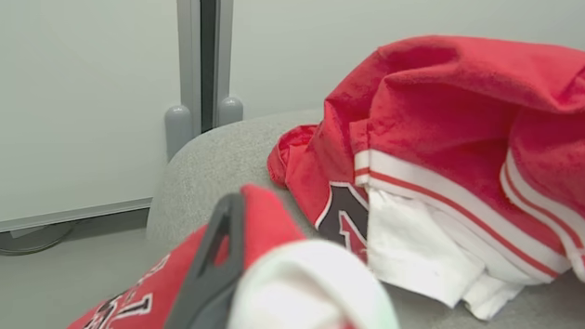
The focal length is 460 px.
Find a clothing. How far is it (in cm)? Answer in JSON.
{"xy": [461, 172], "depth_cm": 23.6}
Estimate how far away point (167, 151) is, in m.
0.697
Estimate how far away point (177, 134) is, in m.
0.679
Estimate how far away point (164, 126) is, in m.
0.672
